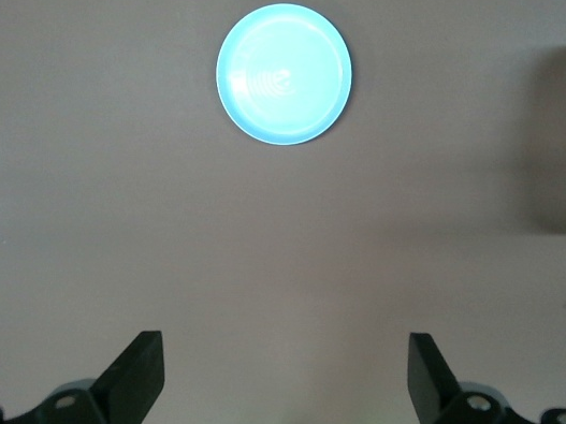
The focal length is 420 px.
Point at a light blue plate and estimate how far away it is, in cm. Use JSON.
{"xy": [283, 60], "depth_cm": 57.3}
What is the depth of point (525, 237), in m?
0.60
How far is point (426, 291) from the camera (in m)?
0.63
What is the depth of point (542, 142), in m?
0.57
